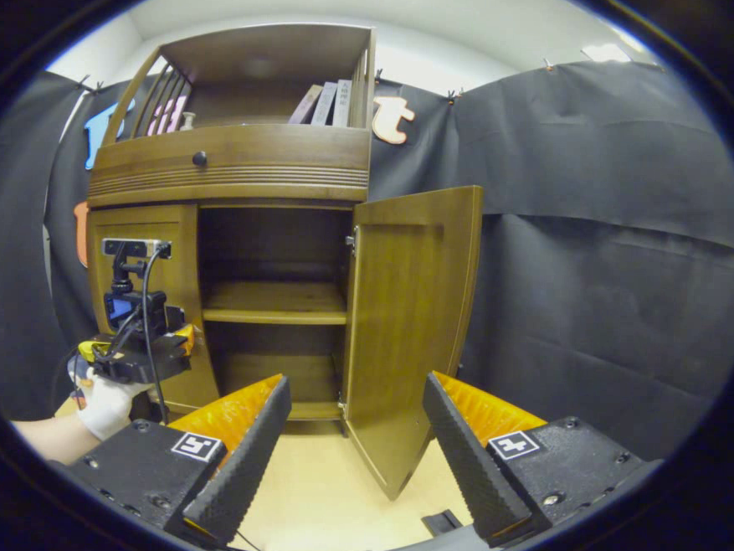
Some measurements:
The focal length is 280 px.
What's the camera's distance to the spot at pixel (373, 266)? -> Roughly 36.7 centimetres.
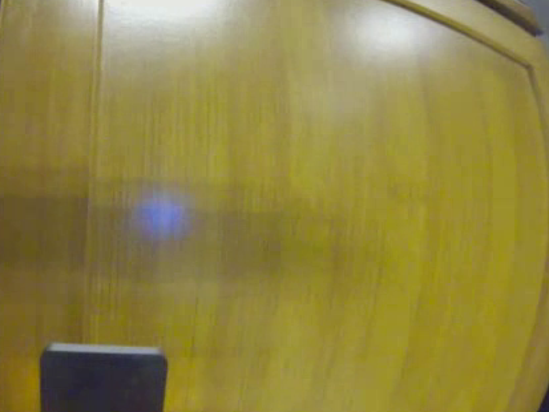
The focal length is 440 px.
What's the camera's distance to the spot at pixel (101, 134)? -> Roughly 11.6 centimetres.
